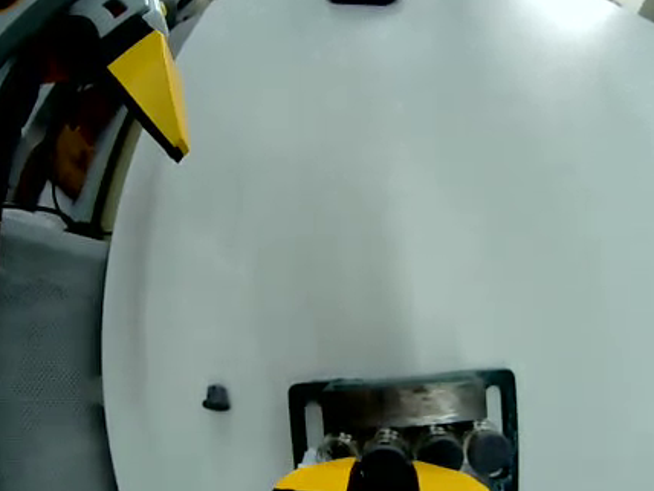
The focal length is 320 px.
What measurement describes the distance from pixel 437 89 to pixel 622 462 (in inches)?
13.02

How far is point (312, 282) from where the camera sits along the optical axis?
8.00 inches

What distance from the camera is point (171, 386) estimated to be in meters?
0.197

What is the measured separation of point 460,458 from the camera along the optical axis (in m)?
0.097

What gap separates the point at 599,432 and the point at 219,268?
0.941 ft

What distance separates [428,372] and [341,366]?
0.051 m

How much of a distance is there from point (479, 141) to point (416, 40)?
0.495 feet

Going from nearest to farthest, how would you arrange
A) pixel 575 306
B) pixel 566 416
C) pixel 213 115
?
pixel 566 416, pixel 575 306, pixel 213 115

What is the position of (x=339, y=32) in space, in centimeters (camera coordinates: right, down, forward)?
(0.4, -23.9, 30.6)

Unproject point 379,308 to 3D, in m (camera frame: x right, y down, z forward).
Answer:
(0.031, 0.037, 0.189)

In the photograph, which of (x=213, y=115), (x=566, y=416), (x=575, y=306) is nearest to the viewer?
(x=566, y=416)

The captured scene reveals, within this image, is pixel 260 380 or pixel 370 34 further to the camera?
pixel 370 34

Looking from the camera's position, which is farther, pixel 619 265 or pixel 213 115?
pixel 213 115

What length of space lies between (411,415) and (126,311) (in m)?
0.231

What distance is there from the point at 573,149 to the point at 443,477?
0.875ft

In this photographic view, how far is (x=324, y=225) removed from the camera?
21.6 cm

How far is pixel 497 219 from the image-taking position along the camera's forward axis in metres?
0.196

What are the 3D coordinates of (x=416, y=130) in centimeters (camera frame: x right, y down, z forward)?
(6.5, -9.1, 23.3)

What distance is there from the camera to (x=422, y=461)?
10.2 cm

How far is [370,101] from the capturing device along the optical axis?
0.830ft

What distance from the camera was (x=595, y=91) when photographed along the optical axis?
23.0cm

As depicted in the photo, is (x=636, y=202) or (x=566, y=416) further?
(x=636, y=202)

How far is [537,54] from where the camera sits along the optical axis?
25.7 centimetres
